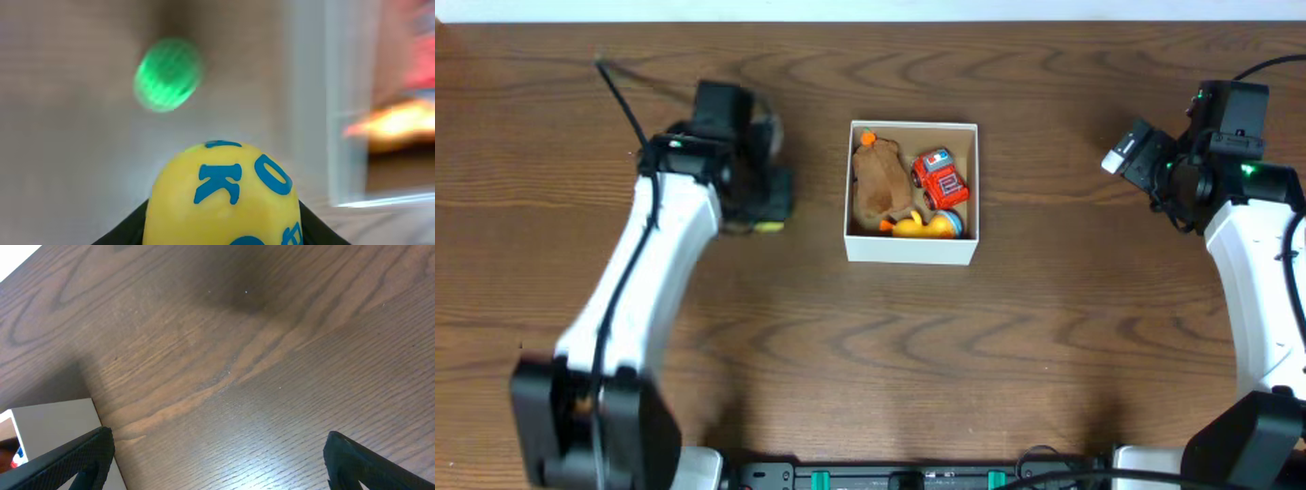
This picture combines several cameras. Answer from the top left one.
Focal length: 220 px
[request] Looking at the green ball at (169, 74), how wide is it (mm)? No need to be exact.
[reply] 53 mm
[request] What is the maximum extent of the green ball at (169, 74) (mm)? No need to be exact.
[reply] 77 mm
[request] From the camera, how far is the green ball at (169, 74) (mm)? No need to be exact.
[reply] 193 mm
